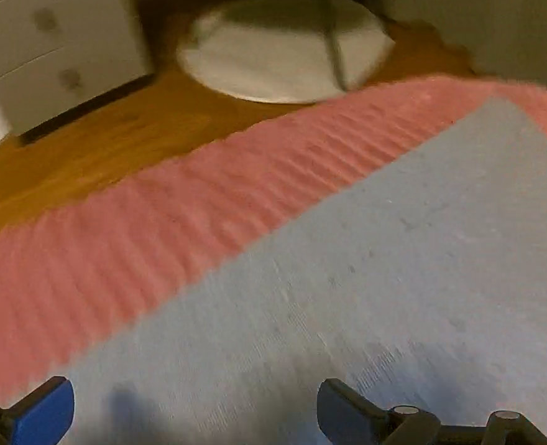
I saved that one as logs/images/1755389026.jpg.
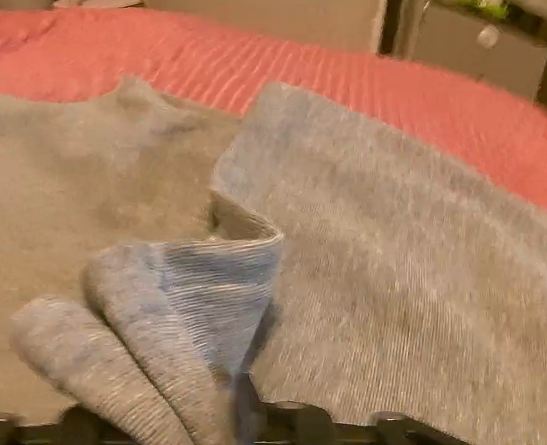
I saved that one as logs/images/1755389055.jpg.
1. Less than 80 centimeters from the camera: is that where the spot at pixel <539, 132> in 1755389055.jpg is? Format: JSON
{"answer": true}
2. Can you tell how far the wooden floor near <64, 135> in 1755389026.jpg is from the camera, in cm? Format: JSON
{"answer_cm": 119.6}
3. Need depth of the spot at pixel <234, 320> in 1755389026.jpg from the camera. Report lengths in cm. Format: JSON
{"answer_cm": 23.0}
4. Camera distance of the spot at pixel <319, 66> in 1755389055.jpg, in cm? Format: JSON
{"answer_cm": 57.1}
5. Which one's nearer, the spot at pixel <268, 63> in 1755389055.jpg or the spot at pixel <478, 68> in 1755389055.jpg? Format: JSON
{"answer": "spot at pixel <268, 63> in 1755389055.jpg"}
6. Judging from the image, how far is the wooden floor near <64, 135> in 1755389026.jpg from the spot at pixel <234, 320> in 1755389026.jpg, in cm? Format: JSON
{"answer_cm": 115.4}
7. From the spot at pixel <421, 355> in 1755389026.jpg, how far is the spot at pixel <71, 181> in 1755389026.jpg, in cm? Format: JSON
{"answer_cm": 105.9}
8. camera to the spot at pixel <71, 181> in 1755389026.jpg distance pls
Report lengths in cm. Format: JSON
{"answer_cm": 108.9}
